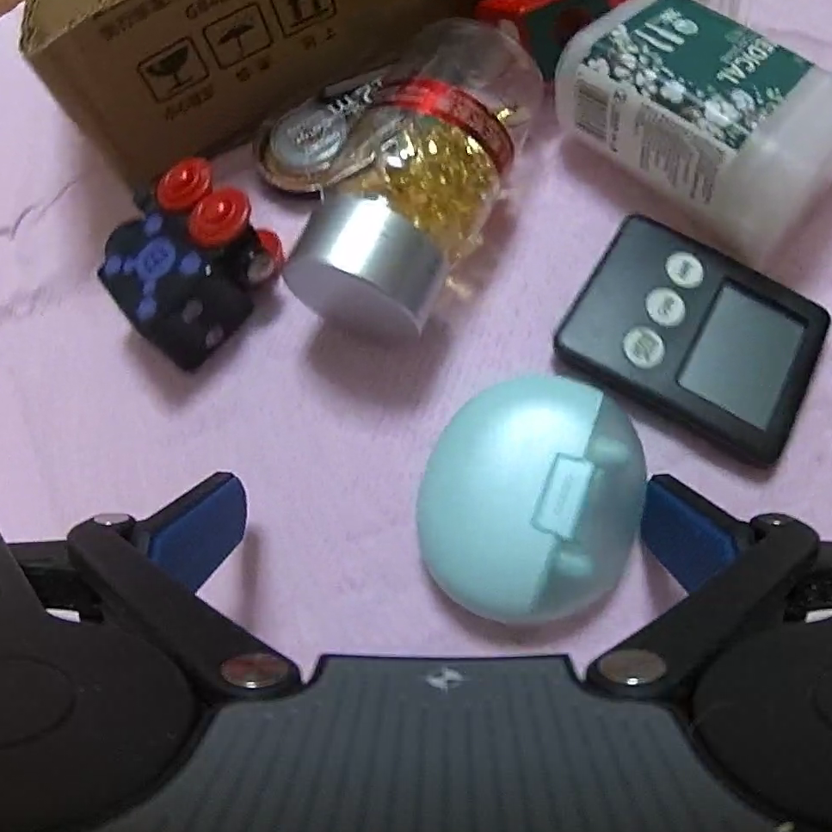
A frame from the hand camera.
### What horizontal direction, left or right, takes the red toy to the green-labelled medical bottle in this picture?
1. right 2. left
1

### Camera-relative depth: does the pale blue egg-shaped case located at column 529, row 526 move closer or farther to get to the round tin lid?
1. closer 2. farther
2

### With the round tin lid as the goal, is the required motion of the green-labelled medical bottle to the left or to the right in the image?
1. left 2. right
1

